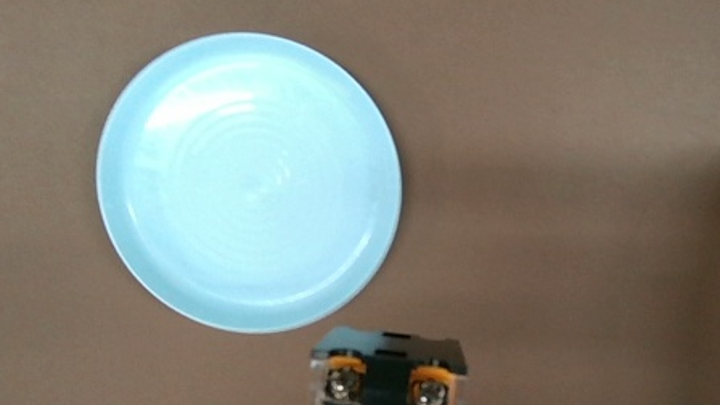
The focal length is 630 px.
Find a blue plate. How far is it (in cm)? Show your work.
Location: (248, 171)
Edges: (97, 183), (400, 183)
Apparent size = 400 - 97 = 303 px
True size ≈ 18.7 cm
Depth = focal length · true size / apparent size = 630 · 18.7 / 303 = 38.9 cm
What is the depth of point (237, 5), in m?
0.38
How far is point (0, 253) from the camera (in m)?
0.40
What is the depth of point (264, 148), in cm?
39.7
